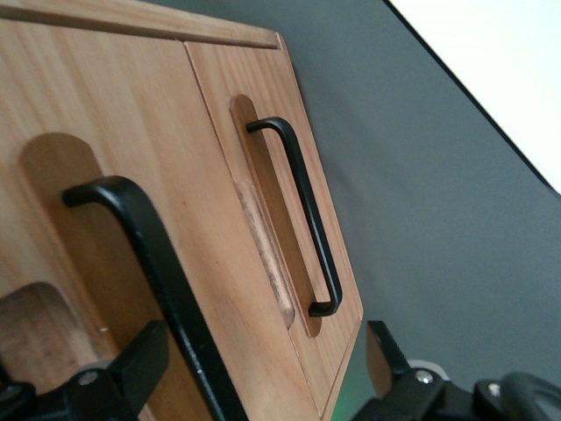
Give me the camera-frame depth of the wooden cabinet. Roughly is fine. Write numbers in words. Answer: seven inches
